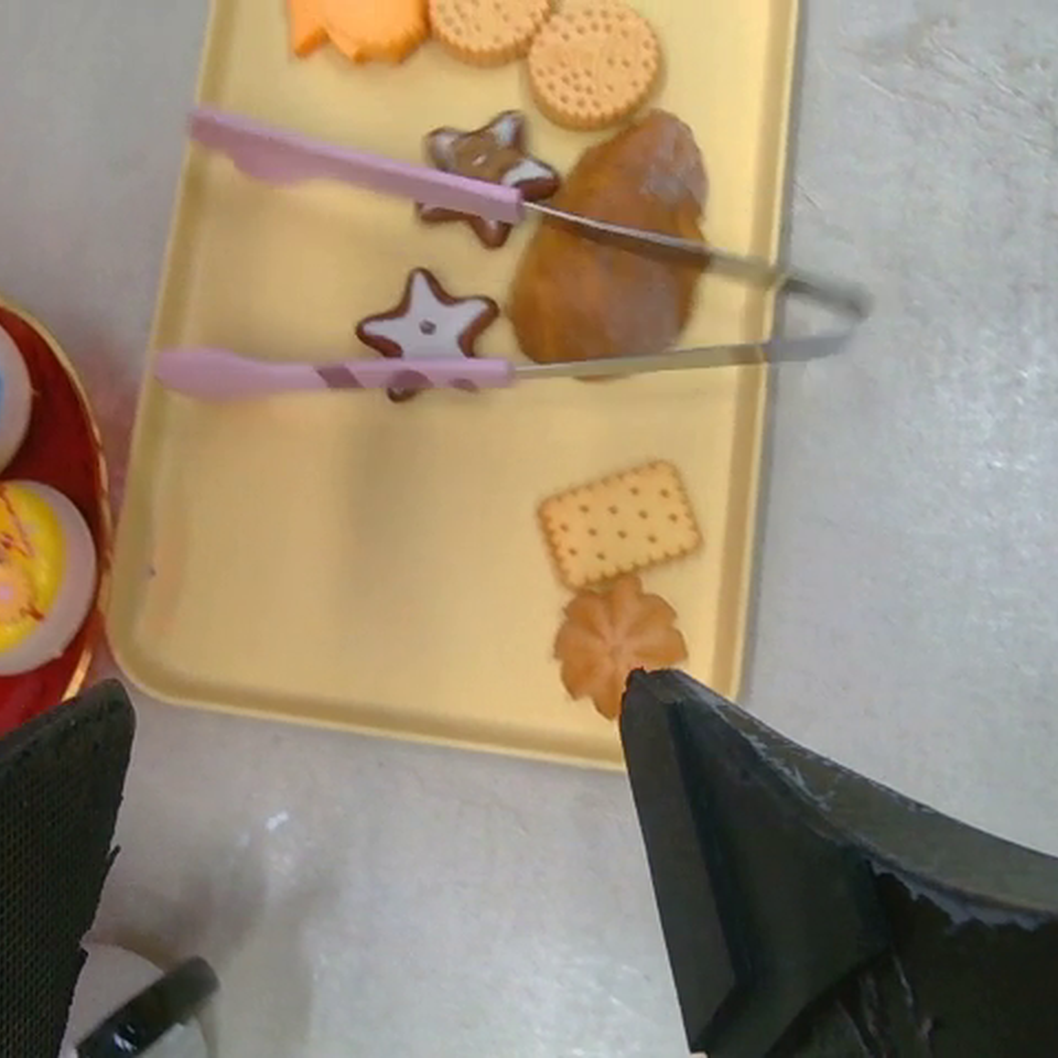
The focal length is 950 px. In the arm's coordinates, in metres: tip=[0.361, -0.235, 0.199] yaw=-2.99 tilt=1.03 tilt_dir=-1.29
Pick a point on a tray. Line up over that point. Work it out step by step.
Tray: at (373, 596)
Spot straight below the gripper: (528, 708)
Error right in the image ≈ -0.055 m
Error up in the image ≈ 0.039 m
Image right, in the arm's axes = (cos(yaw), sin(yaw)) = (cos(-2.99), sin(-2.99)) = (-0.989, -0.151)
Image up, in the arm's axes = (-sin(yaw), cos(yaw)) = (0.151, -0.989)
Move = error right × image right + error up × image up = -0.055 × (-0.989, -0.151) + 0.039 × (0.151, -0.989) = (0.060, -0.030) m
Goal = tip + move = (0.361, -0.235) + (0.060, -0.030) = (0.421, -0.265) m
Distance to move = √(0.060² + (-0.030)²) = 0.067 m
Already lined up (within 0.02 m)? 0.067 ≥ 0.02, so no
